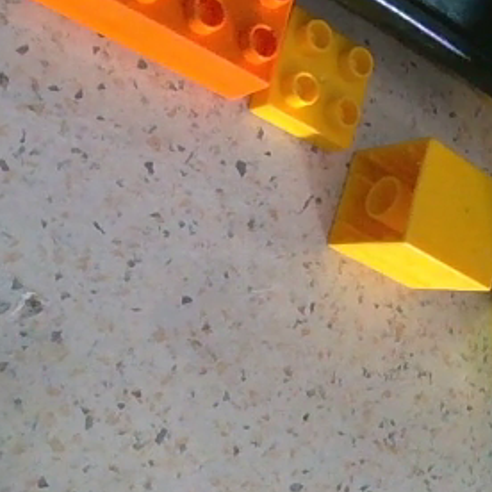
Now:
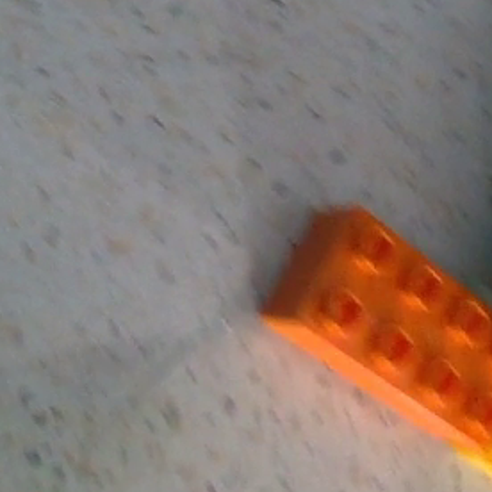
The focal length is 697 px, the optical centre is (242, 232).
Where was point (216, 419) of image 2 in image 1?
out of view
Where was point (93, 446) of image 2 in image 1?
out of view
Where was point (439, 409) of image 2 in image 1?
[211, 42]
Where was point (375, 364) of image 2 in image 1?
out of view
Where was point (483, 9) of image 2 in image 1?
out of view
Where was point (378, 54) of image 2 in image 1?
out of view
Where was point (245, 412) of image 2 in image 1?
[20, 85]
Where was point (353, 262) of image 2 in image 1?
out of view
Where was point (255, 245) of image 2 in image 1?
out of view
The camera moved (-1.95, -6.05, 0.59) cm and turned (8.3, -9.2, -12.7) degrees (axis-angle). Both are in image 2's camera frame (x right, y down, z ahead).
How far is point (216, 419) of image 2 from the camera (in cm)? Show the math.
Same point in image 1: out of view, so can't triangulate
Depth by eye ~ 16.1 cm
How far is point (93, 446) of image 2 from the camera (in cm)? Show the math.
Same point in image 1: out of view, so can't triangulate
Depth by eye ~ 14.9 cm
